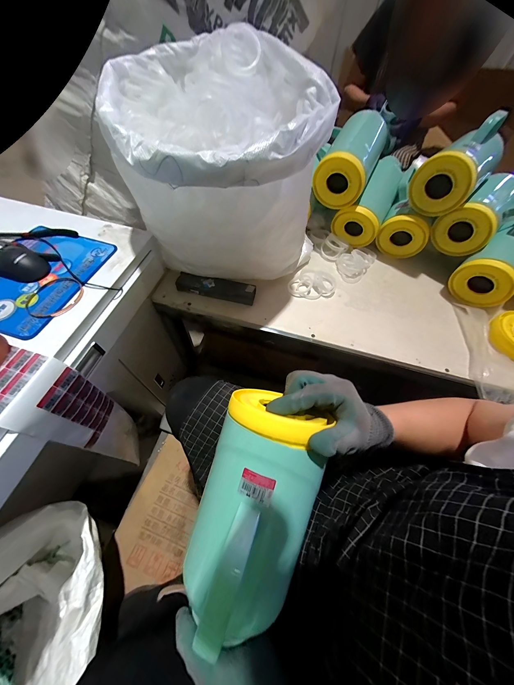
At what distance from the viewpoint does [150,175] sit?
13.29 inches

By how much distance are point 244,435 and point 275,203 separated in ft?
1.25

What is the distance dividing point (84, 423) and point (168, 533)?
1.548ft

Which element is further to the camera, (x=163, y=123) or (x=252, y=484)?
(x=163, y=123)

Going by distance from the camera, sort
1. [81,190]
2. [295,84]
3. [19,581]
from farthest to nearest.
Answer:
1. [81,190]
2. [19,581]
3. [295,84]

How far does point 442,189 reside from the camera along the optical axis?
642 millimetres

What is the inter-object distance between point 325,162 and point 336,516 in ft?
2.52

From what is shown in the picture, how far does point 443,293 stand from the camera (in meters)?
0.71

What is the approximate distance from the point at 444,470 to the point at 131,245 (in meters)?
0.66

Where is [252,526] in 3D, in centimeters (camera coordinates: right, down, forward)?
(-0.4, 17.3, 22.0)

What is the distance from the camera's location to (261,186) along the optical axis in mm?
361

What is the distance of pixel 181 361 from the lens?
0.89 metres

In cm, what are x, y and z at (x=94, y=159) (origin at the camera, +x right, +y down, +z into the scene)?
(-47.9, -53.9, 69.1)

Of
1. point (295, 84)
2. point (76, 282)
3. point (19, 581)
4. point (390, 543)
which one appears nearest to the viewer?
point (390, 543)

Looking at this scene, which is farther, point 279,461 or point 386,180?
point 386,180

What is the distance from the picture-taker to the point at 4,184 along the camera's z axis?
6.031 ft

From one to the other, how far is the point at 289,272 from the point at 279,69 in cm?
37.6

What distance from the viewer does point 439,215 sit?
0.67 m

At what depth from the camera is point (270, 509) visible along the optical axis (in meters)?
0.23

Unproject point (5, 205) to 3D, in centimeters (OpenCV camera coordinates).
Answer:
(-59.5, -32.5, 55.6)

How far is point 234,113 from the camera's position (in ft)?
1.10

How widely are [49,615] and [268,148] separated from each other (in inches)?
43.67

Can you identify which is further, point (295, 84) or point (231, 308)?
point (231, 308)
